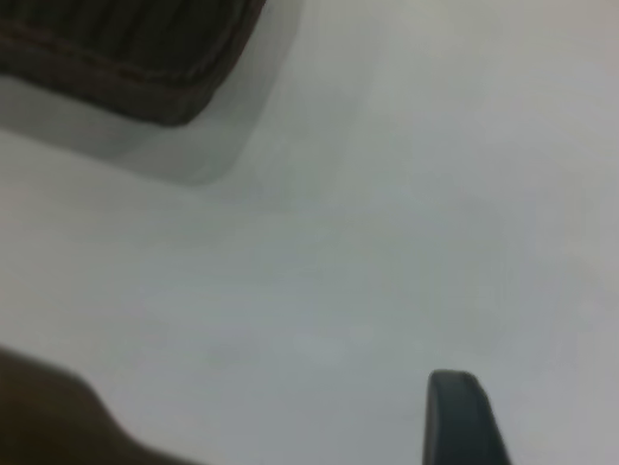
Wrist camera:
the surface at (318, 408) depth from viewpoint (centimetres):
41.2
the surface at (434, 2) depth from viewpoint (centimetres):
54.8
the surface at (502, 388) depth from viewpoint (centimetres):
42.6
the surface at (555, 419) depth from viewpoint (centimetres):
42.1
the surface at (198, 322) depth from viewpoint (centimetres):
42.9
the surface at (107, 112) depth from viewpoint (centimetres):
48.5
